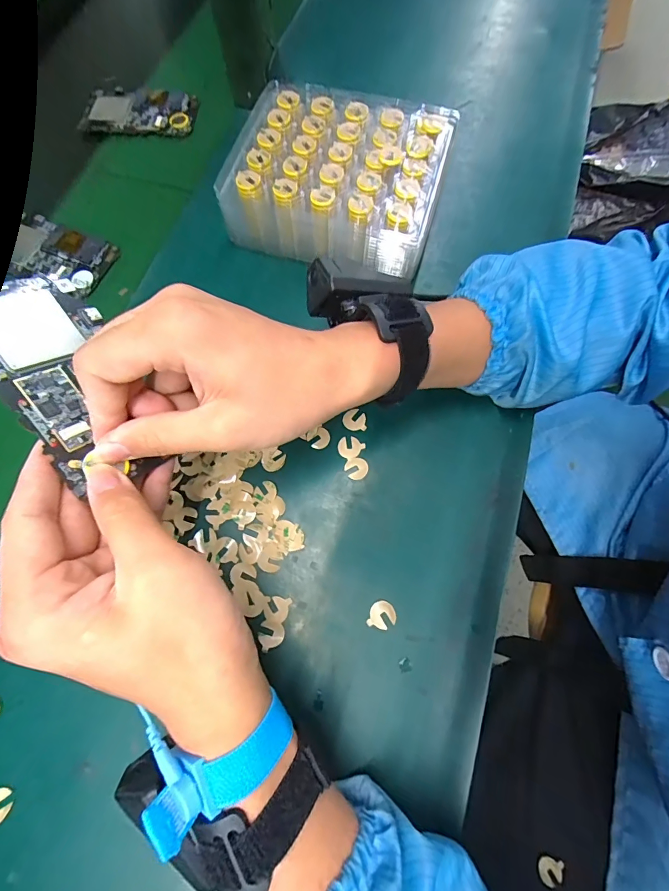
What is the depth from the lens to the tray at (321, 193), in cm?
34.4
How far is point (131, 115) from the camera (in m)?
0.414
